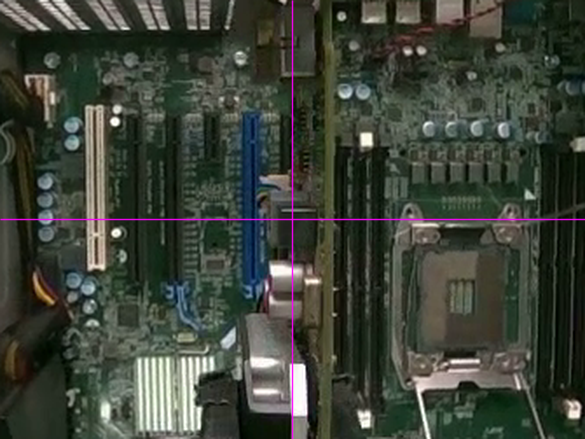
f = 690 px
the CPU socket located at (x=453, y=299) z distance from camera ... 15 in
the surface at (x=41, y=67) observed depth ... 14 in
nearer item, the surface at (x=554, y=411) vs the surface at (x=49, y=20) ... the surface at (x=49, y=20)
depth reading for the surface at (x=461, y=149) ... 15 in
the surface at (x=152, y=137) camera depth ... 14 in
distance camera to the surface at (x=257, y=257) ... 15 in
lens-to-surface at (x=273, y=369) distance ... 5 in
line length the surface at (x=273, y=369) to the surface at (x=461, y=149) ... 11 in
